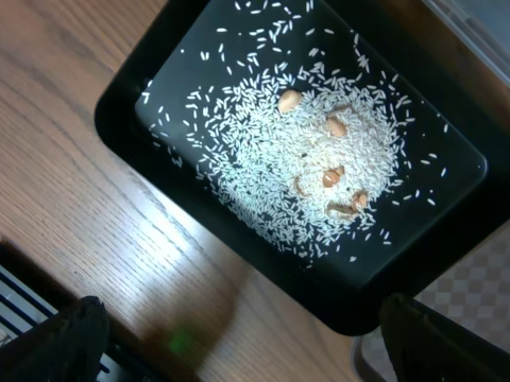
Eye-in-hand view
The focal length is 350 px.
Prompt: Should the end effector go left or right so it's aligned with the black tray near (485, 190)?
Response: right

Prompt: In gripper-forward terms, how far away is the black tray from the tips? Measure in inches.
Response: 6.6

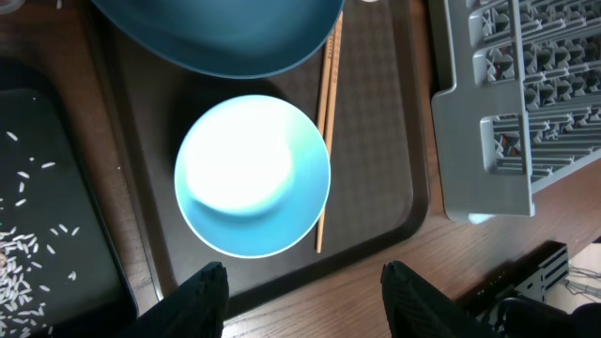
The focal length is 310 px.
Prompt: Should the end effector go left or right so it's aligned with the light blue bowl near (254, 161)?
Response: left

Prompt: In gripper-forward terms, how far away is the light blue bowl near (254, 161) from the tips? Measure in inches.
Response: 6.6

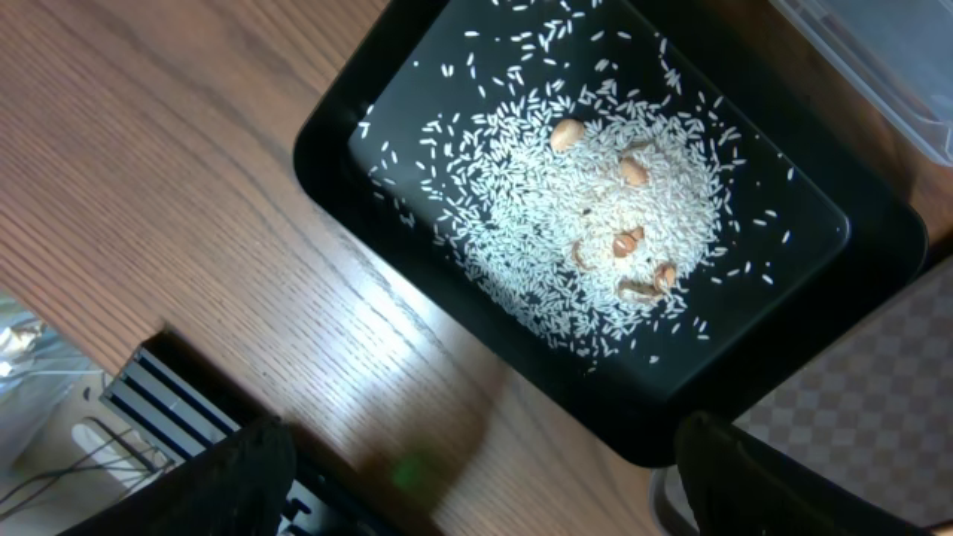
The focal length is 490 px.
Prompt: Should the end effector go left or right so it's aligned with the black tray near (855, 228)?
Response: right

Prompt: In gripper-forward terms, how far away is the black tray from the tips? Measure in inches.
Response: 6.7

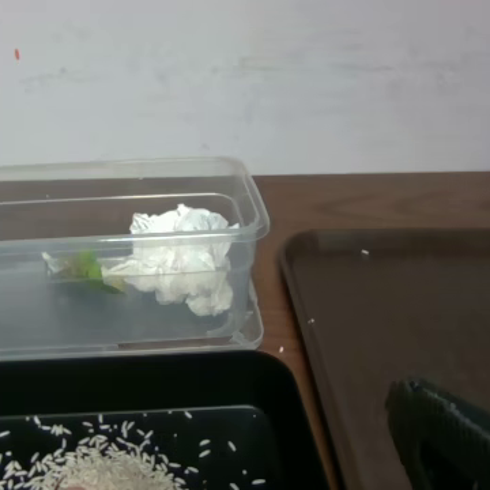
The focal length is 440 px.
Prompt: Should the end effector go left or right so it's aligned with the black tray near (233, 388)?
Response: right

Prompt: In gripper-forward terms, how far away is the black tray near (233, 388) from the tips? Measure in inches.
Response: 5.6

